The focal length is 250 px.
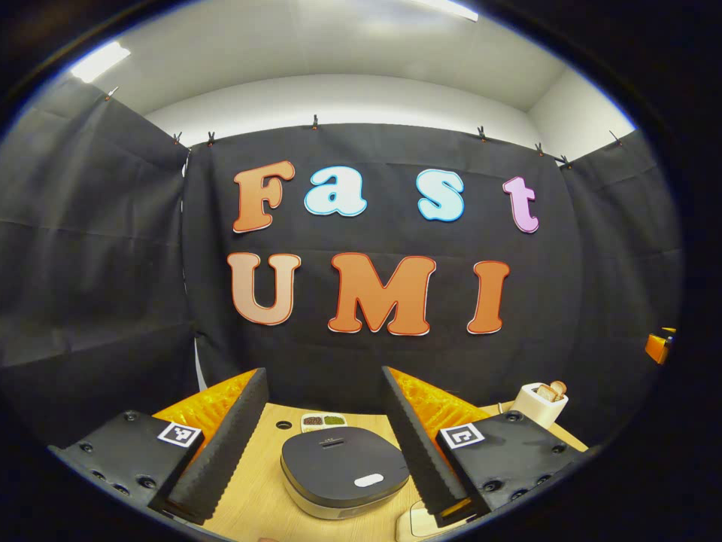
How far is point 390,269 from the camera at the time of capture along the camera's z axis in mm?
837

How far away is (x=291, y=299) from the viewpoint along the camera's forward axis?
85.8 cm

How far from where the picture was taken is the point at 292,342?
0.855 meters

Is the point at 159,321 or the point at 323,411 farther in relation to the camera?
the point at 323,411

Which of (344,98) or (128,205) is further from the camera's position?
(344,98)

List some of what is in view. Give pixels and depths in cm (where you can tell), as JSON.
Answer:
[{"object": "pale button", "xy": [369, 479]}, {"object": "toaster", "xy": [540, 403]}, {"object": "small divided dish", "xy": [323, 420], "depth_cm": 72.5}]

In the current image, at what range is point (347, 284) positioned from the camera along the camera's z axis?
840 millimetres

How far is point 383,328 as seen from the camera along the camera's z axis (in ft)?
2.738

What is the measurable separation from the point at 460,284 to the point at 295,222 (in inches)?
26.20

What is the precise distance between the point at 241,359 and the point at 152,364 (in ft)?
1.340

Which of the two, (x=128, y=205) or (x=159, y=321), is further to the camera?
(x=159, y=321)

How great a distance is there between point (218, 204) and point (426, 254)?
2.918ft

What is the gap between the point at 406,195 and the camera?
33.64 inches

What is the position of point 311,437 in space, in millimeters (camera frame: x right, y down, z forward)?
(-84, 395, 381)

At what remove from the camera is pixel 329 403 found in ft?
2.763

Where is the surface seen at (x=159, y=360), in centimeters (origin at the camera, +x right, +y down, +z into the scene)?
(-74.7, 39.4, 61.4)

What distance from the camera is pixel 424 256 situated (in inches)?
32.98

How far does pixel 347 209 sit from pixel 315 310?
0.437m
